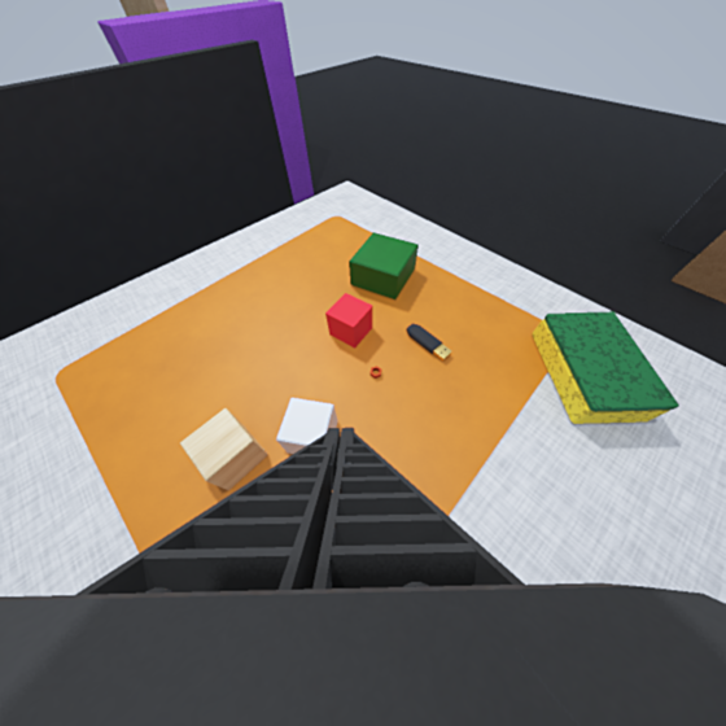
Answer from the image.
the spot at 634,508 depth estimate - 7.5 inches
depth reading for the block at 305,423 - 7.7 inches
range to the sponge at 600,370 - 8.5 inches
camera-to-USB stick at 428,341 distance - 10.3 inches
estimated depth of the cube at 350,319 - 9.8 inches
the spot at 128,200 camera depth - 17.7 inches
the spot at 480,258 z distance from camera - 13.5 inches
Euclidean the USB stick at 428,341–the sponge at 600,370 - 5.3 inches
